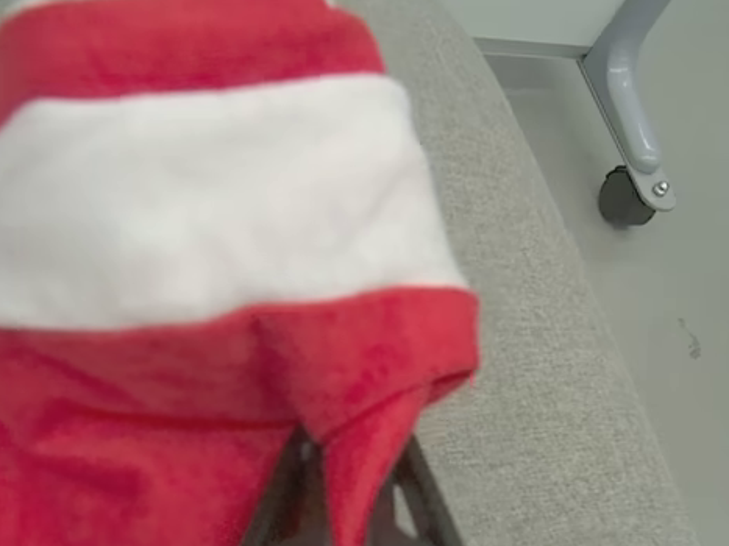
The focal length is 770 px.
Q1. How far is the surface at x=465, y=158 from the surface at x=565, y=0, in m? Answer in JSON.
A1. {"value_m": 0.592}

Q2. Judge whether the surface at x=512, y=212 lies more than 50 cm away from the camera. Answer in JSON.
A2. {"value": false}

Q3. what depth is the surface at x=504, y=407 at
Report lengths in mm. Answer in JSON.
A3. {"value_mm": 228}

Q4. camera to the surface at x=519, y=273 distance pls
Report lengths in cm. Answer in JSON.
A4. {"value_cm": 26.1}

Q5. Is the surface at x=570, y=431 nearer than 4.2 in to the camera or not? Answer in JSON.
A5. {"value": false}

